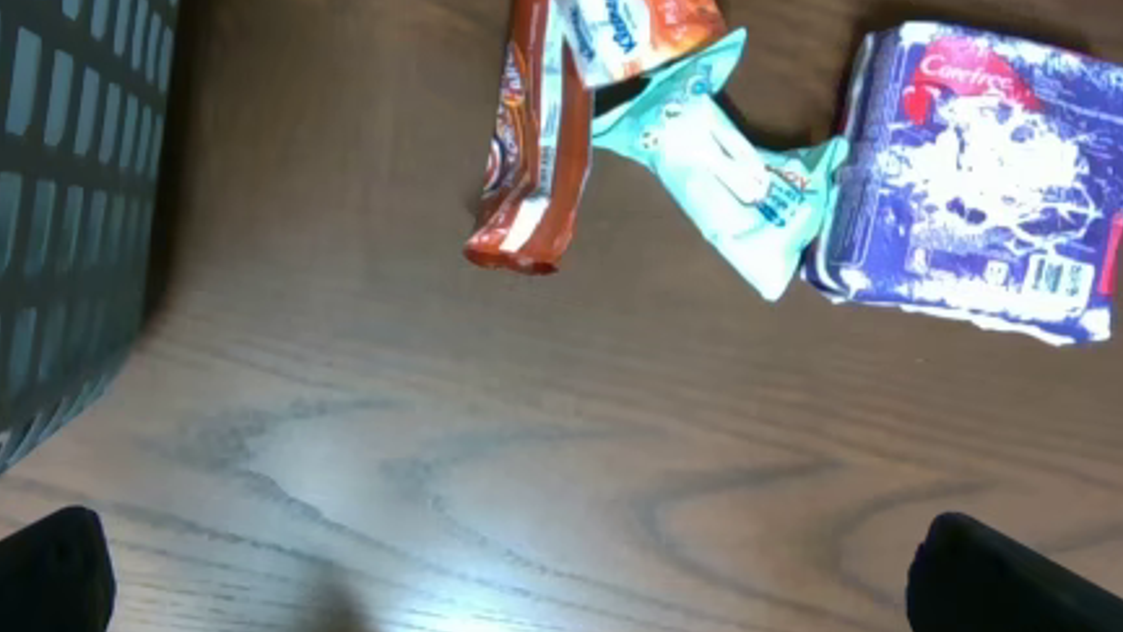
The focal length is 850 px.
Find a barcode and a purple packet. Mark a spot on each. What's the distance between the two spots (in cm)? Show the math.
Barcode: pixel (1056, 276), depth ≈ 36.5 cm
Purple packet: pixel (994, 118), depth ≈ 36.0 cm
Offset across the image ≈ 7.5 cm
Depth offset = 36.5 − 36.0 = 0.5 cm
Distance = √(offset across the image² + depth offset²) = √(7.5² + 0.5²) = 7.5 cm
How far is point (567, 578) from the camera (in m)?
0.411
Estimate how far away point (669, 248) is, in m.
0.414
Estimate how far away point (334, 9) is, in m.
0.402
